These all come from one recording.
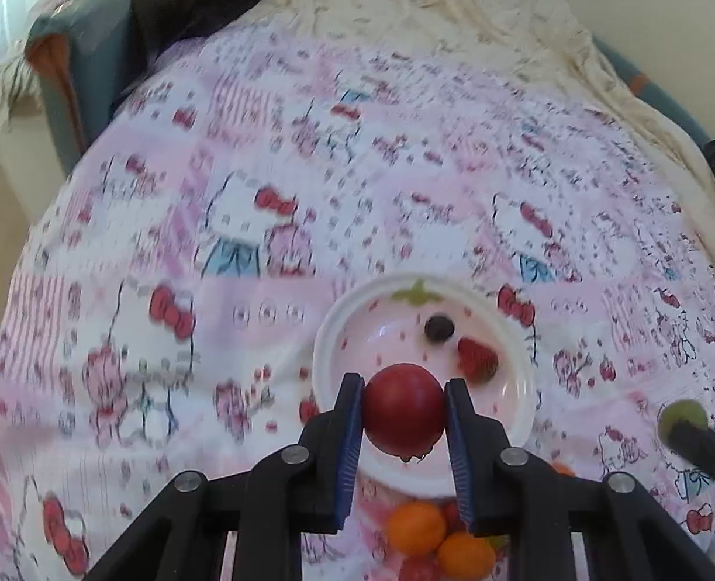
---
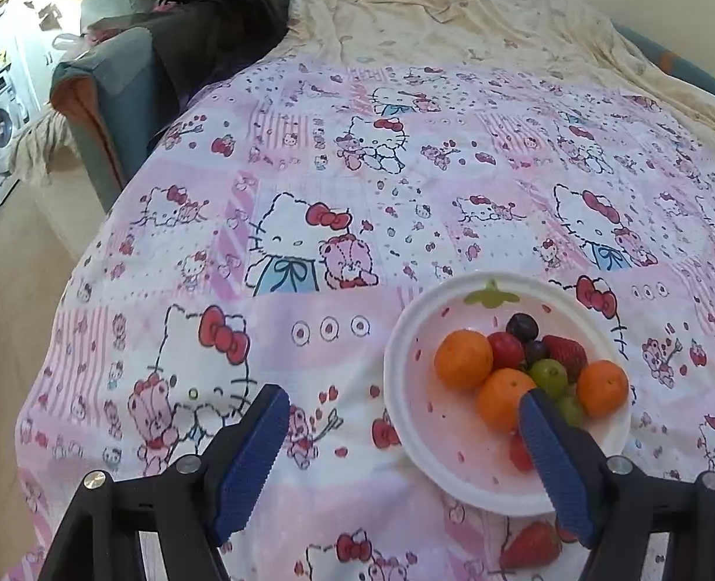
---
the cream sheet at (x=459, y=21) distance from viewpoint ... 0.967 m
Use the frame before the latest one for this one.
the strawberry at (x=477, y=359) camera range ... 0.299 m
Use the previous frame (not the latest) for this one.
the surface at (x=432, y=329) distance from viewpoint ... 0.318 m
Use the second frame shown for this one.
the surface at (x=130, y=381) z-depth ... 0.227 m
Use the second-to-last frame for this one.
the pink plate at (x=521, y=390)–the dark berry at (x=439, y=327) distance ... 0.098 m
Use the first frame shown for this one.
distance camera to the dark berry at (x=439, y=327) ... 0.318 m
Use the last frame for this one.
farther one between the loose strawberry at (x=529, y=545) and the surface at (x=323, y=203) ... the surface at (x=323, y=203)
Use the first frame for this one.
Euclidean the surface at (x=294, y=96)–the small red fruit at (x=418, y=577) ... 0.566 m
